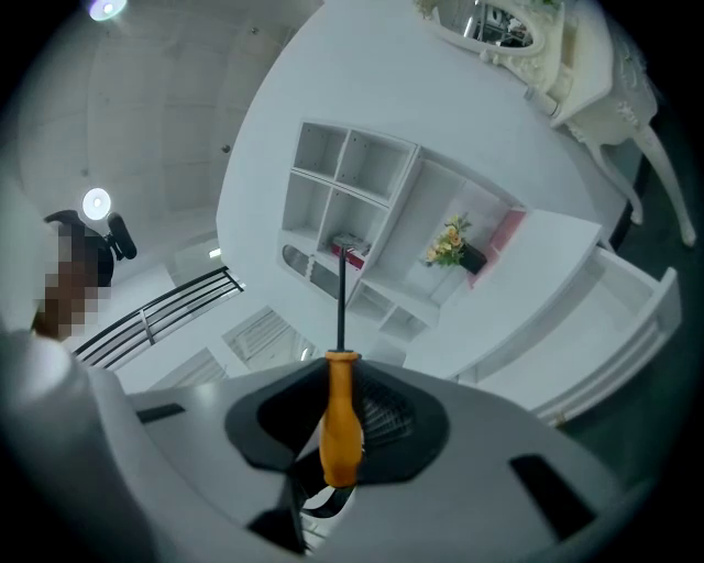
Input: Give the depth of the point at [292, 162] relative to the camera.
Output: About 81.3 centimetres
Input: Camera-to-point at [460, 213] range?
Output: About 73.0 centimetres
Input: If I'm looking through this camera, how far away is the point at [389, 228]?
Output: About 88.5 centimetres
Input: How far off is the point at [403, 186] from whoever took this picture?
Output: About 62.2 centimetres
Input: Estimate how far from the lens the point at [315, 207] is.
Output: About 115.9 centimetres
